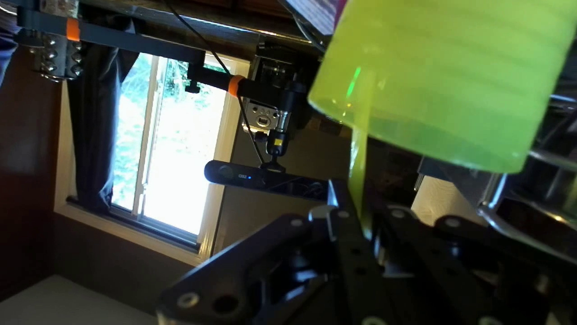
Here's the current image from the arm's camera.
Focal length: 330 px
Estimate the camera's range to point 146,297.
189.9 centimeters

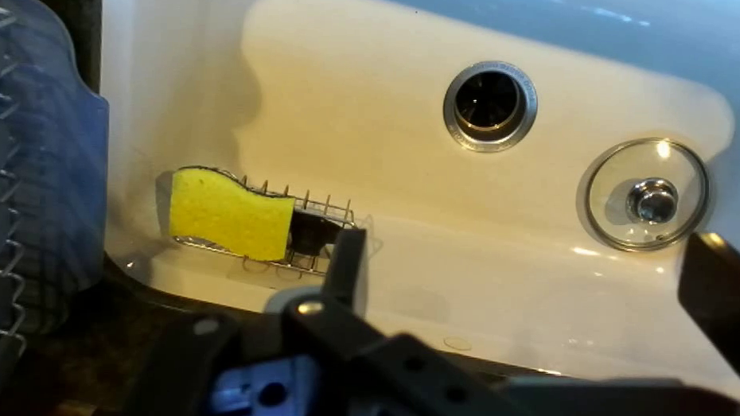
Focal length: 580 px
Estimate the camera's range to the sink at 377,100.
69.3 centimeters

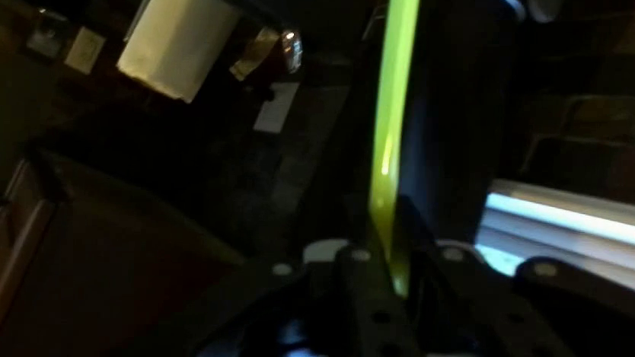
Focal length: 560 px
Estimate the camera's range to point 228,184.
120.9 centimeters

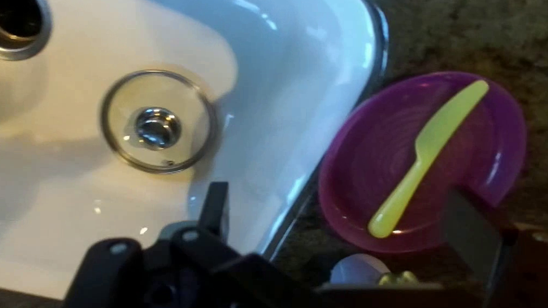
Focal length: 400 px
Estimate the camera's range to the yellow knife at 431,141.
35.4 centimeters

